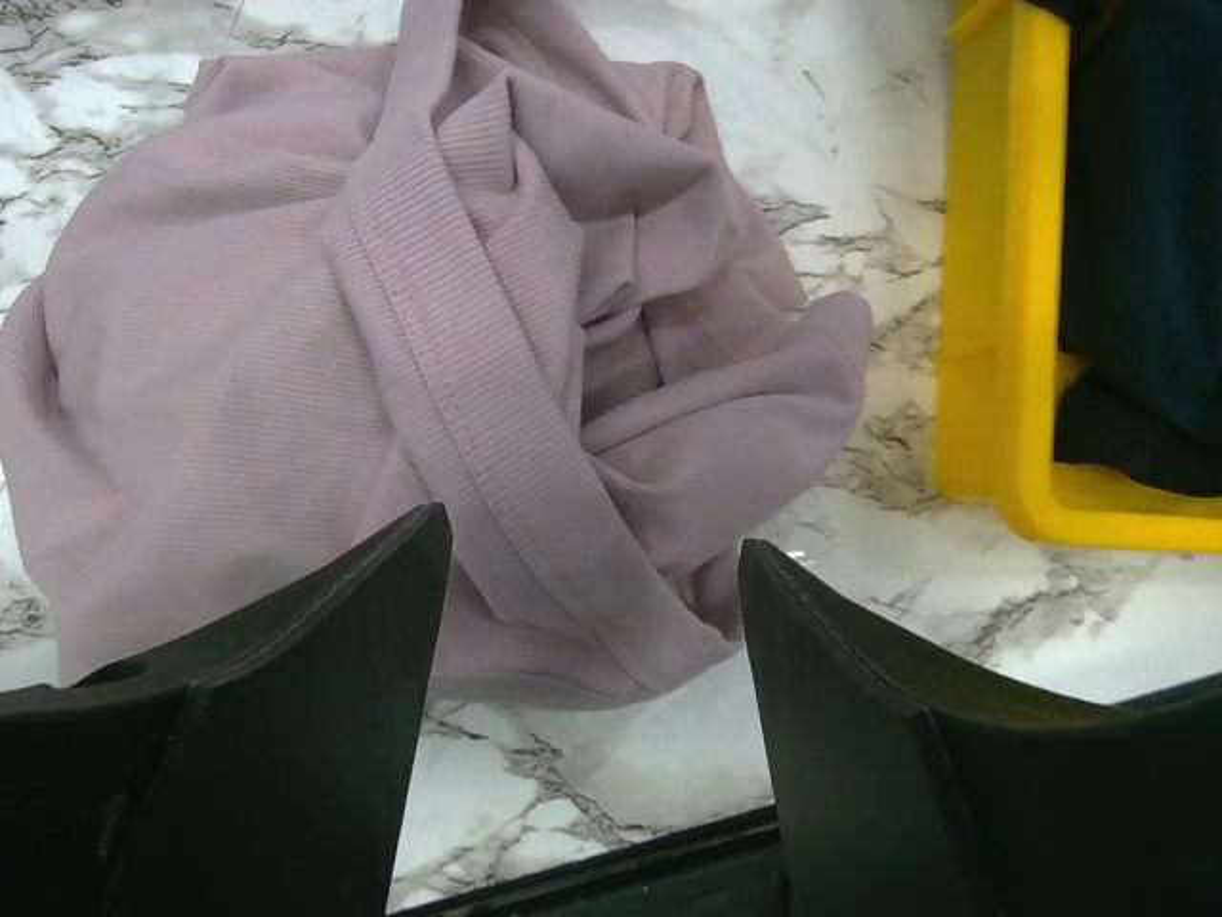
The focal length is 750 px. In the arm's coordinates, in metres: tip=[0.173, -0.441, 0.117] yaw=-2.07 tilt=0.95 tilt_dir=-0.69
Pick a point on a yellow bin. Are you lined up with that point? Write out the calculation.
Yellow bin: at (997, 287)
Going straight down, the gripper lands at: (561, 554)
Error right in the picture: about 0.151 m
Error up in the picture: about 0.081 m
Picture right, in the arm's axes = (cos(yaw), sin(yaw)) = (cos(-2.07), sin(-2.07)) = (-0.479, -0.878)
Picture up, in the arm's axes = (-sin(yaw), cos(yaw)) = (0.878, -0.479)
Move = error right * picture right + error up * picture up = 0.151 * (-0.479, -0.878) + 0.081 * (0.878, -0.479) = (-0.001, -0.171) m
New position = tip + move = (0.173, -0.441) + (-0.001, -0.171) = (0.172, -0.612) m
Distance to move = sqrt((-0.001)^2 + (-0.171)^2) = 0.171 m
Lined up (within 0.02 m)? 0.171 >= 0.02, so no
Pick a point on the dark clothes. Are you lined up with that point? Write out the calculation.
Dark clothes: at (1146, 230)
Going straight down, the gripper lands at: (561, 554)
Error right in the picture: about 0.194 m
Error up in the picture: about 0.099 m
Picture right, in the arm's axes = (cos(yaw), sin(yaw)) = (cos(-2.07), sin(-2.07)) = (-0.479, -0.878)
Picture up, in the arm's axes = (-sin(yaw), cos(yaw)) = (0.878, -0.479)
Move = error right * picture right + error up * picture up = 0.194 * (-0.479, -0.878) + 0.099 * (0.878, -0.479) = (-0.006, -0.218) m
New position = tip + move = (0.173, -0.441) + (-0.006, -0.218) = (0.167, -0.659) m
Distance to move = sqrt((-0.006)^2 + (-0.218)^2) = 0.218 m
Lined up (within 0.02 m)? 0.218 >= 0.02, so no
